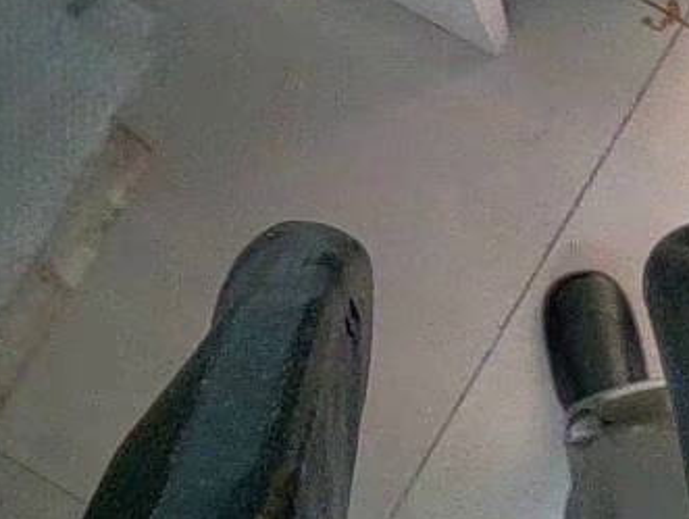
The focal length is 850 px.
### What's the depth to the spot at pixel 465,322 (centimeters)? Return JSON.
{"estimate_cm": 66.1}

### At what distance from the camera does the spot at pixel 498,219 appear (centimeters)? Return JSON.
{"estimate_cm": 64.6}

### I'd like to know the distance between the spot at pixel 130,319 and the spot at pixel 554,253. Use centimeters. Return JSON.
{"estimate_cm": 35.1}

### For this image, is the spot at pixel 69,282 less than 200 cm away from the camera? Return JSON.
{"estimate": true}

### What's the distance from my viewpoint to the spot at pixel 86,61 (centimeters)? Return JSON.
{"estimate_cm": 70.9}

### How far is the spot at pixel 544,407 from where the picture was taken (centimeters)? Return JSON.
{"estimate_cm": 65.5}

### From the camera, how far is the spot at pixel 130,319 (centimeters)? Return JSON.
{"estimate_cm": 72.6}

